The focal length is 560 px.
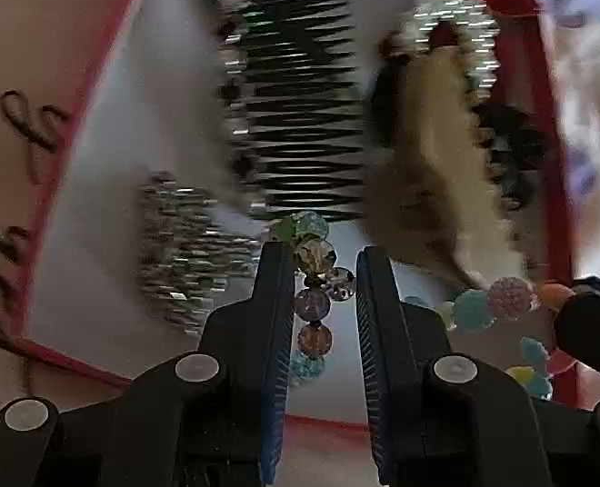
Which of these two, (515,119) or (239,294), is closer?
(239,294)

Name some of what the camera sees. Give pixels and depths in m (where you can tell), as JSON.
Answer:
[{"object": "clear crystal bead bracelet", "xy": [313, 302]}, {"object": "pink-rimmed tray", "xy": [140, 157], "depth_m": 0.179}, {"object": "black comb", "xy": [299, 84], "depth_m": 0.194}, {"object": "silver chain", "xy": [180, 248]}]

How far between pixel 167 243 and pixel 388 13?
164mm

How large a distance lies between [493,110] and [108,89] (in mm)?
168

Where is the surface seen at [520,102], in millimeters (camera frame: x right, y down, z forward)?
(119, -72, 278)

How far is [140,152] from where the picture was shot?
180mm

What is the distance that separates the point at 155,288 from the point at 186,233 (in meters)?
0.022

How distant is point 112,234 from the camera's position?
0.546 feet

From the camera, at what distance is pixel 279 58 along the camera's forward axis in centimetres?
19.3

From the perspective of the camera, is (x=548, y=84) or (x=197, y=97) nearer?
(x=197, y=97)

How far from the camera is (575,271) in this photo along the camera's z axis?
233 mm

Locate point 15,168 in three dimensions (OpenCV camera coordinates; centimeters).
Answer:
(-9.1, -2.0, 16.2)

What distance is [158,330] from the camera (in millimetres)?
166

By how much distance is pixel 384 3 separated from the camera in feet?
0.846

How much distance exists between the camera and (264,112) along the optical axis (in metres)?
0.189

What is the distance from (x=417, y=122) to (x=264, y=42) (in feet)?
0.210

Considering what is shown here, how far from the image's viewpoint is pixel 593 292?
14.3 cm

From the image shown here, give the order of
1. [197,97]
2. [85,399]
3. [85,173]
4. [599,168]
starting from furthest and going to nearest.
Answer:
[599,168]
[197,97]
[85,173]
[85,399]
